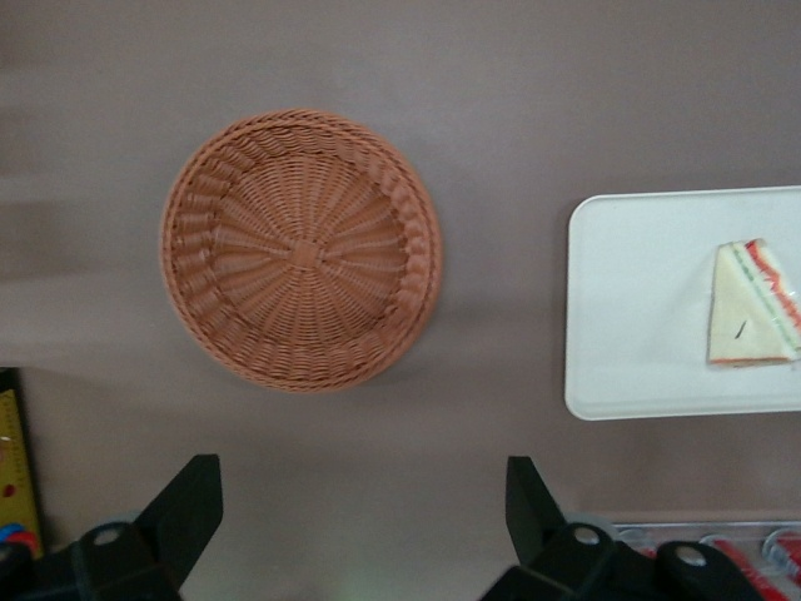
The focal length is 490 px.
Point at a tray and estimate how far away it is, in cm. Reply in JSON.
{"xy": [638, 314], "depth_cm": 56.5}
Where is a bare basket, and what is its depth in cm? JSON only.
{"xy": [302, 248], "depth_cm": 53.9}
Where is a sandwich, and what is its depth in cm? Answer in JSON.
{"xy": [750, 307], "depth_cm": 56.1}
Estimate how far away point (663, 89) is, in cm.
51.6
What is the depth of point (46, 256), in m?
0.559
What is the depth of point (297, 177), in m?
0.523
